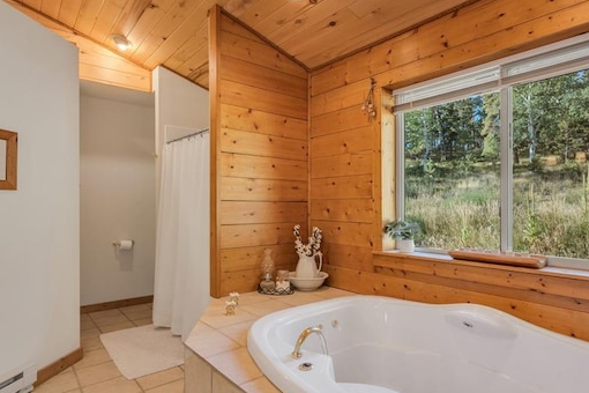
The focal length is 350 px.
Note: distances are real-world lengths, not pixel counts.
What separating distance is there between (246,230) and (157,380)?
1.14 metres

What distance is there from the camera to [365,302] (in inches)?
82.1

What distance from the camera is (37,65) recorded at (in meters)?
2.30

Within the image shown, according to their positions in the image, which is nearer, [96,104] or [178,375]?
[178,375]

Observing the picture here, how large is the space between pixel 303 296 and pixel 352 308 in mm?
407

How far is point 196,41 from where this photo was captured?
2.91 m

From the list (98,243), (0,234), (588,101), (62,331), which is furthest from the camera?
(98,243)

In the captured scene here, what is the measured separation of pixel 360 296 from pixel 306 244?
693 mm

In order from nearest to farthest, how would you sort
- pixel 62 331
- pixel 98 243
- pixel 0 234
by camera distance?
pixel 0 234 → pixel 62 331 → pixel 98 243

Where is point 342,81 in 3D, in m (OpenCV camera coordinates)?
(0.35, -0.84, 2.57)

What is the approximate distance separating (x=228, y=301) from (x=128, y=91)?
99.1 inches

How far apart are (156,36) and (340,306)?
260 cm

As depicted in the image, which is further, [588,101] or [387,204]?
[387,204]

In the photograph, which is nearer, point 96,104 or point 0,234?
point 0,234

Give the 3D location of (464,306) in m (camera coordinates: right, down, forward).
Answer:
(0.86, 0.56, 1.73)

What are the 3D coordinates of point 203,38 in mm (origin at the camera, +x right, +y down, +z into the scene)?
(-730, -1272, 2864)

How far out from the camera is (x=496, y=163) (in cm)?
193

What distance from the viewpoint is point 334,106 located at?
2.62m

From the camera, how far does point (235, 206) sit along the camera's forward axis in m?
2.43

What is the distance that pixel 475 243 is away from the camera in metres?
2.02

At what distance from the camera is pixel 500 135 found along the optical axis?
1904 millimetres

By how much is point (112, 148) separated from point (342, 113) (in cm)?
267

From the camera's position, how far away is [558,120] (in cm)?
172
